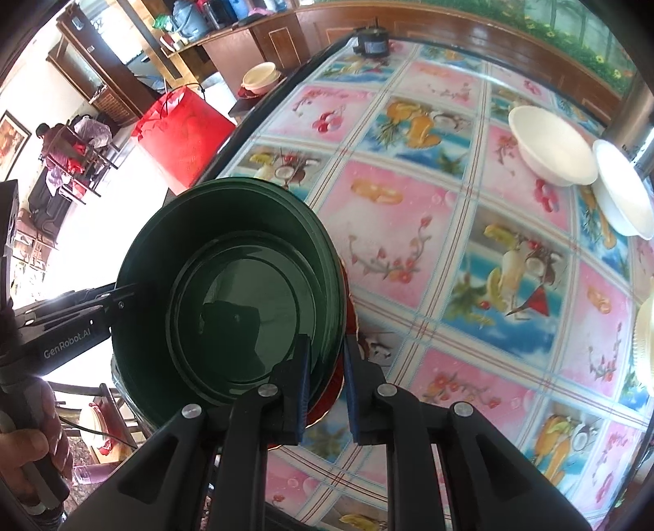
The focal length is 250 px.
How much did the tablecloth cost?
The photo doesn't show a price, so I can't tell what the tablecloth cost.

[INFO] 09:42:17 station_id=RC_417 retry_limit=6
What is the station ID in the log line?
The station ID is RC_417.

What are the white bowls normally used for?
Holding or serving food

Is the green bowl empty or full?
The green bowl is empty.

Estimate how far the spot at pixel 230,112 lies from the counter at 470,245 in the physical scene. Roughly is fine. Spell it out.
one hundred centimetres

